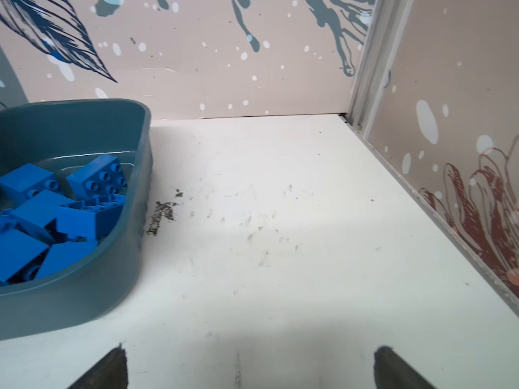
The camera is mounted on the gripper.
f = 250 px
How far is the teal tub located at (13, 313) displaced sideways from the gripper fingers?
Left by 127 mm
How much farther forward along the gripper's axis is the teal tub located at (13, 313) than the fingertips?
37 mm
